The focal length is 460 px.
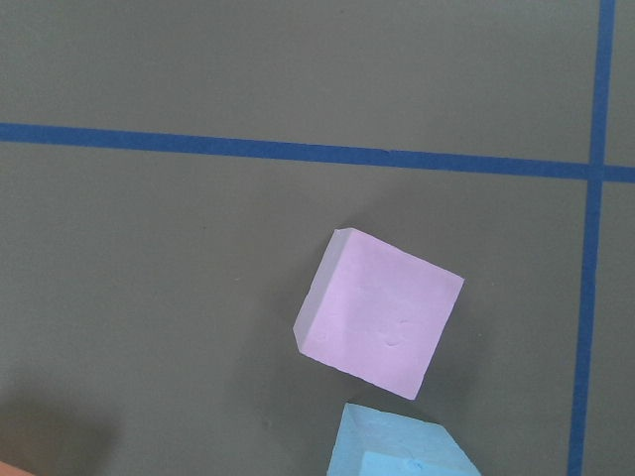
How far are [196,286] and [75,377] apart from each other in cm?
8.4

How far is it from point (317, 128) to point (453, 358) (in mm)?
161

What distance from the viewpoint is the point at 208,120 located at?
262mm

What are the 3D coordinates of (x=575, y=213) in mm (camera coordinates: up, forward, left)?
(16, 284, -160)

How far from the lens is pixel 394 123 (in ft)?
0.891

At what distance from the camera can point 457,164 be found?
0.276 m

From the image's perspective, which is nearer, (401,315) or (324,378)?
(401,315)

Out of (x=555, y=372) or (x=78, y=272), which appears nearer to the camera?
(x=78, y=272)

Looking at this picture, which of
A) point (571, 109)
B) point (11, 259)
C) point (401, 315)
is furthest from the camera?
point (571, 109)

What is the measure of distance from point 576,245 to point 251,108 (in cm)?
21.5

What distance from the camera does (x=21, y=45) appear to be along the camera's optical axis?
25.1 centimetres

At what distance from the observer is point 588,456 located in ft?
0.953

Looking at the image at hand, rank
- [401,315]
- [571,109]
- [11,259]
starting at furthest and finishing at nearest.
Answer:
1. [571,109]
2. [11,259]
3. [401,315]

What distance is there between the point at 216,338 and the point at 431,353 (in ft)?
0.399

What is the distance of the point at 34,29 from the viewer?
0.823 ft

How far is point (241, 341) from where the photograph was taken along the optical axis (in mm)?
267

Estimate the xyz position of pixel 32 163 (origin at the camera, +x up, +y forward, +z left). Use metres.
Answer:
(0.042, 0.253, 0.157)

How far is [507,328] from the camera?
28.3cm

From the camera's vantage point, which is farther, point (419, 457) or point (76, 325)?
point (76, 325)

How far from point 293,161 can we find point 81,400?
0.181m

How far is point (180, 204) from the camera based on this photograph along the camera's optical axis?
26.1cm

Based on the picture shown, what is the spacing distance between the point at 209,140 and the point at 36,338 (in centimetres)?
14.7

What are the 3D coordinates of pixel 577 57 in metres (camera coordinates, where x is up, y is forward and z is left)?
(0.112, 0.281, -0.159)
